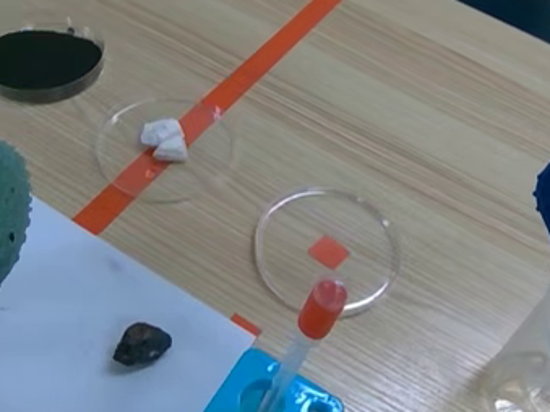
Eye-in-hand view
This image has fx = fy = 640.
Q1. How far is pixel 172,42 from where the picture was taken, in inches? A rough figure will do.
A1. roughly 20 inches

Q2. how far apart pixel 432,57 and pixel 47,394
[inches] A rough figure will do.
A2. roughly 15 inches

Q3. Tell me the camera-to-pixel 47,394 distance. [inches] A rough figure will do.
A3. roughly 13 inches

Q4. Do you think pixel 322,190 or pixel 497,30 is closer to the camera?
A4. pixel 322,190

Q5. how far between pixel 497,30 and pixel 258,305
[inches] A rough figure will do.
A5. roughly 14 inches

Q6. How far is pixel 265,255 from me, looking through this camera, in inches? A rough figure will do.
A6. roughly 16 inches

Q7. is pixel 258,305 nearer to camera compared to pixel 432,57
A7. yes

